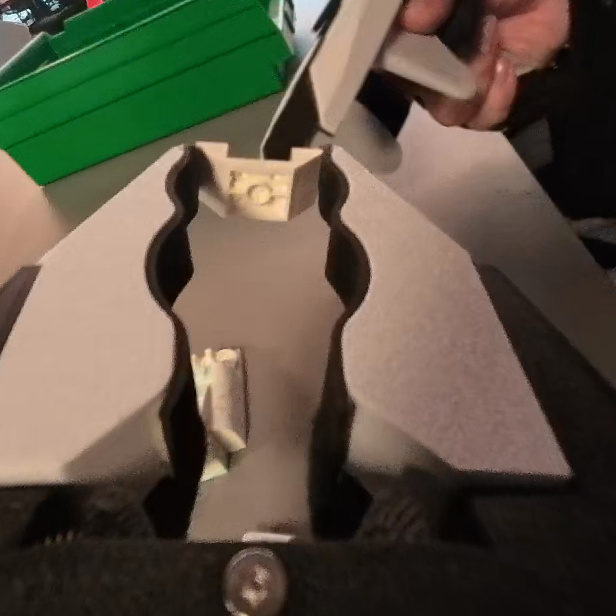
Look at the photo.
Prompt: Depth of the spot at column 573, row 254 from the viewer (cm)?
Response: 23.1 cm

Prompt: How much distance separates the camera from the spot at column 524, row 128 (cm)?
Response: 31.6 cm

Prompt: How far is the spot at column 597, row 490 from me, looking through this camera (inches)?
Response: 2.7 in

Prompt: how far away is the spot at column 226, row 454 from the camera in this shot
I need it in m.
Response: 0.224 m

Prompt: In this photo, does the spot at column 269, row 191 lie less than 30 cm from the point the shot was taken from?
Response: Yes

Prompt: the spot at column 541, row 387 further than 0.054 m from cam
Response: Yes

